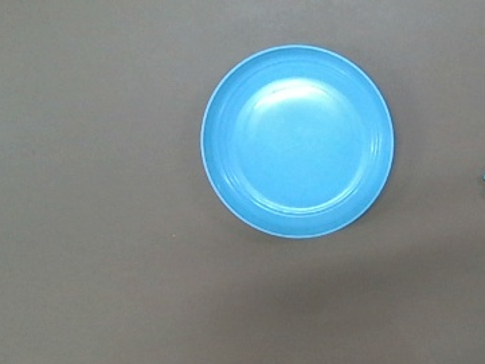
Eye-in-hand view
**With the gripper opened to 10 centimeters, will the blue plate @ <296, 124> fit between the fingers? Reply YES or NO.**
NO

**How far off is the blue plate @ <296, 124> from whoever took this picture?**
Somewhere near 54.8 centimeters.

